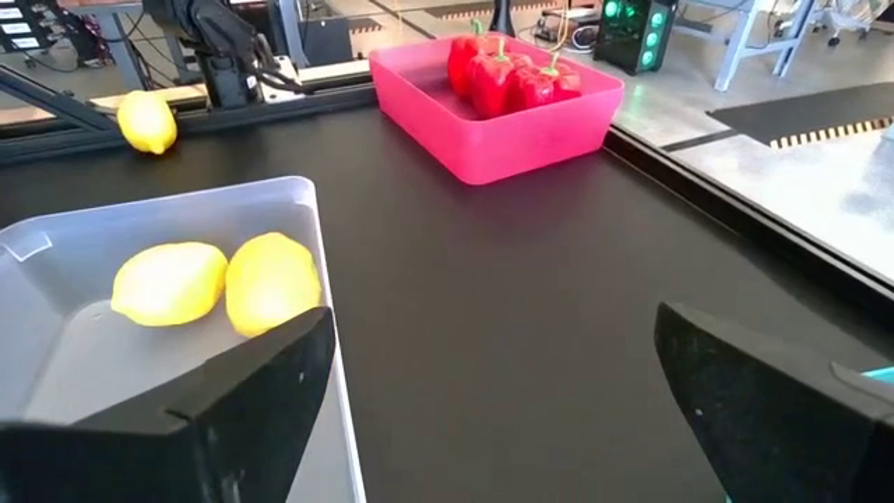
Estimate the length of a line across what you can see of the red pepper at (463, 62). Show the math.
Real size ≈ 6.7 cm
Opposite edges: (451, 82), (482, 33)
Size in the image = √((482 − 451)² + (82 − 33)²) = 58 px
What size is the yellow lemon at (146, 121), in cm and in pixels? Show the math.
Real size ≈ 5.6 cm
Opposite edges: (128, 140), (165, 102)
Size in the image = √((165 − 128)² + (140 − 102)²) = 53 px
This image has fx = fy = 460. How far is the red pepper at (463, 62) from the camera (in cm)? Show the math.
Depth = focal length × real size / size in the image = 460 × 6.7 / 58 = 53.1 cm
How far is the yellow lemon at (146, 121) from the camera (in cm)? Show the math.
Depth = focal length × real size / size in the image = 460 × 5.6 / 53 = 48.6 cm
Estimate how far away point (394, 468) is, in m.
0.224
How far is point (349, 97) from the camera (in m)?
0.585
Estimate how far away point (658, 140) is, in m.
2.377
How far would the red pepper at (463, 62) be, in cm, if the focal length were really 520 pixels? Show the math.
Depth = focal length × real size / size in the image = 520 × 6.7 / 58 = 60.1 cm
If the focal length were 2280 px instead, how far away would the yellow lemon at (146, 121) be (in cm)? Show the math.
Depth = focal length × real size / size in the image = 2280 × 5.6 / 53 = 240.9 cm
